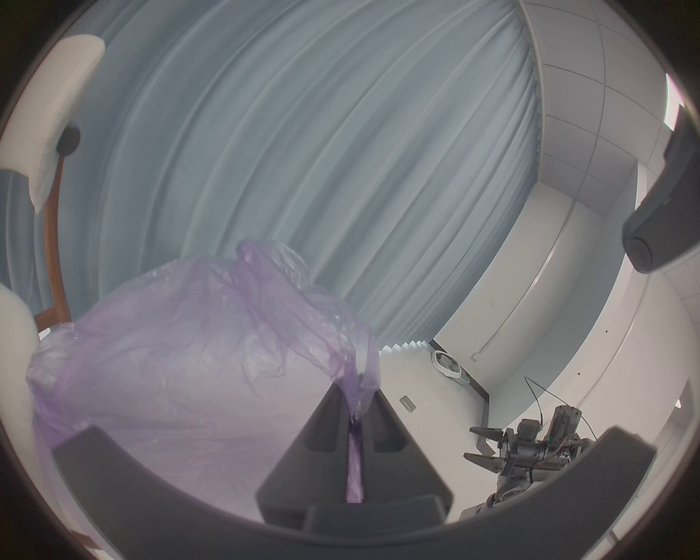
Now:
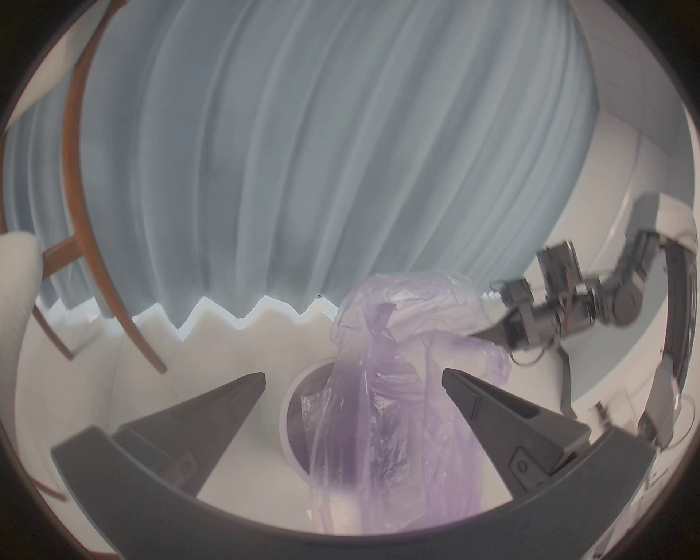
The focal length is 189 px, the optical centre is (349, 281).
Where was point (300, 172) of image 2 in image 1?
[225, 257]
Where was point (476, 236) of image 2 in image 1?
[387, 302]
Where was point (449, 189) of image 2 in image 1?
[355, 271]
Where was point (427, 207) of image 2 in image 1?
[335, 284]
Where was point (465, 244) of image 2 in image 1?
[376, 309]
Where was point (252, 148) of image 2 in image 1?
[184, 246]
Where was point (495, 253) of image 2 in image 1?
[410, 313]
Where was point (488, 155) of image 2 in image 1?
[399, 239]
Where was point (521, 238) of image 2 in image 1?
[437, 298]
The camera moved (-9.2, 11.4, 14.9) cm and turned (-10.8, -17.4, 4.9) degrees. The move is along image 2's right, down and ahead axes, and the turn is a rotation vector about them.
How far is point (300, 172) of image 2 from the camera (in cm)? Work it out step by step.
In image 1: (225, 257)
Lens distortion: too large to triangulate
Estimated depth: about 40.1 cm
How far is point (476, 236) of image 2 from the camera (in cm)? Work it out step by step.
In image 1: (387, 302)
Lens distortion: too large to triangulate
Estimated depth: about 82.3 cm
